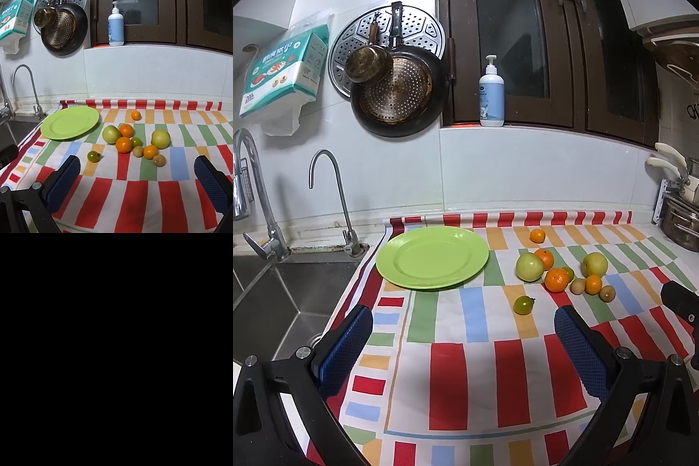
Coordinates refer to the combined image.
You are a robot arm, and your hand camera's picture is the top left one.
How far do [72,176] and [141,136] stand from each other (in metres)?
0.312

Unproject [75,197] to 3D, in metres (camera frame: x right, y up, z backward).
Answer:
(-0.088, -0.157, -0.233)

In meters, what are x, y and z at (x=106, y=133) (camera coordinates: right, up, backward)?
(-0.027, -0.044, -0.362)

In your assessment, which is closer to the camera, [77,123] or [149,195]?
[149,195]

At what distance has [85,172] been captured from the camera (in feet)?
0.952

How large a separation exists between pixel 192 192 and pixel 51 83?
671 millimetres

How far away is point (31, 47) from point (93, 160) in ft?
1.996

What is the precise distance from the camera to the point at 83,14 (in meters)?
0.411

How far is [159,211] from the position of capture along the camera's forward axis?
191mm

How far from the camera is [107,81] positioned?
54.6 centimetres

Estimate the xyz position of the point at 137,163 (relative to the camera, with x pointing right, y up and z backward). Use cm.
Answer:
(4.7, -10.8, -30.2)

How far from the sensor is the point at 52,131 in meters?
0.441

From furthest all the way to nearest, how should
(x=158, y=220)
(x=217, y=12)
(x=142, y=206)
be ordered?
(x=217, y=12) > (x=142, y=206) > (x=158, y=220)

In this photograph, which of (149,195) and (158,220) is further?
(149,195)

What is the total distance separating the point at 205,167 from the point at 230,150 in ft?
1.068

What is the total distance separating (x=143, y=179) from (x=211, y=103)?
1.446ft

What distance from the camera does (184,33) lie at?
0.445 m

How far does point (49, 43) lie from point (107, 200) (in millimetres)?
572

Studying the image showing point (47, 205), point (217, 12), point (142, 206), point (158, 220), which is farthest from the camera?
point (217, 12)

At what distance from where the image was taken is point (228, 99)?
1.524ft

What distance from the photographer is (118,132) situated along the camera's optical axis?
0.363m

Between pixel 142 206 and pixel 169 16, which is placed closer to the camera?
pixel 142 206

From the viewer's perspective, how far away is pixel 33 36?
49.4 cm
